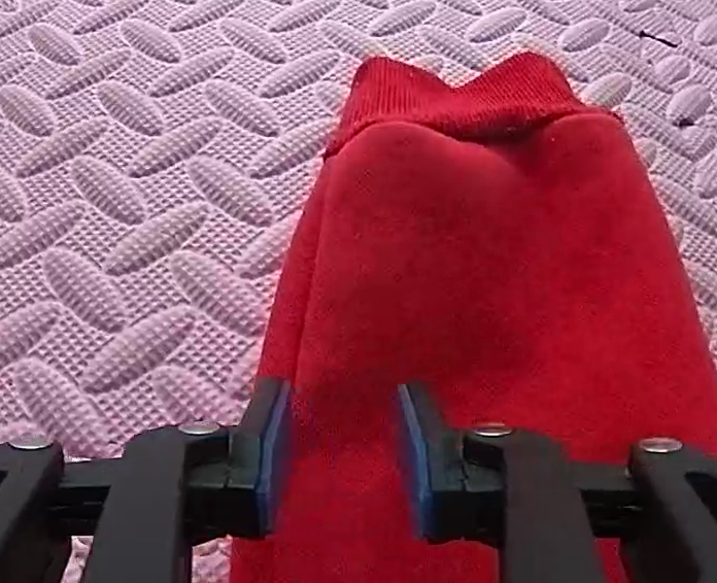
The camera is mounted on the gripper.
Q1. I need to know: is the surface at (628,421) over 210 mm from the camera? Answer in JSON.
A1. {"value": false}

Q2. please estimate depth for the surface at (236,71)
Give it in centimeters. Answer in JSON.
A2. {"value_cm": 26.0}

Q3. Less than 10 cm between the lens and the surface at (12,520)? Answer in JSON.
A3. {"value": true}

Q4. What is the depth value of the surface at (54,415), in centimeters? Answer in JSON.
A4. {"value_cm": 18.2}

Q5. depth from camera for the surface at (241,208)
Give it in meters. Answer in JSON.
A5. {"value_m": 0.226}

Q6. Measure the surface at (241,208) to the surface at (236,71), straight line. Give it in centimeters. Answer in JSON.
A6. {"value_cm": 6.3}

